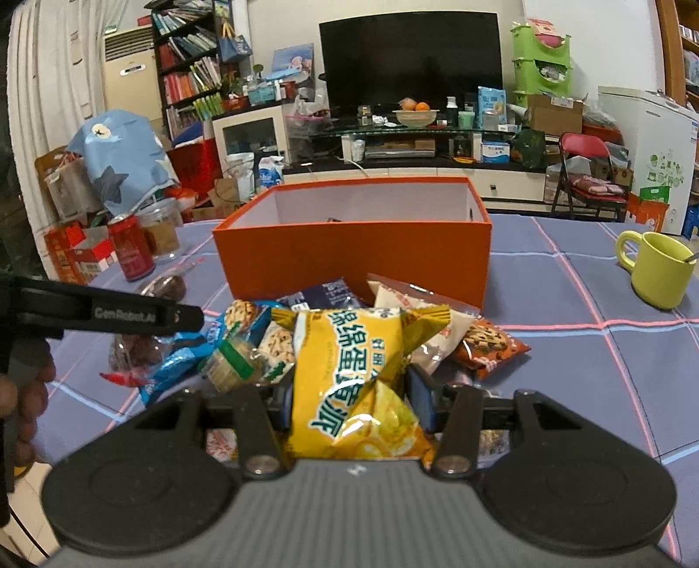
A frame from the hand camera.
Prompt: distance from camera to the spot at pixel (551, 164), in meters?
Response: 1.361

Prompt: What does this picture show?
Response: A black gripper holds a yellow snack packet in front of an orange box and other packaged snacks in a cluttered room.

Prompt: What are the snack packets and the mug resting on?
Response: A table with a striped, bluish-grey cover.

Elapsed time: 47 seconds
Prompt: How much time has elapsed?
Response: 47 seconds have elapsed.

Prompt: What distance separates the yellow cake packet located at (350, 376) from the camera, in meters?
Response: 0.104

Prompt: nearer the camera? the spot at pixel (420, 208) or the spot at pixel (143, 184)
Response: spot at pixel (420, 208)

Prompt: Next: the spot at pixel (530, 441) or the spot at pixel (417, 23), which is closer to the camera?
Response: spot at pixel (530, 441)

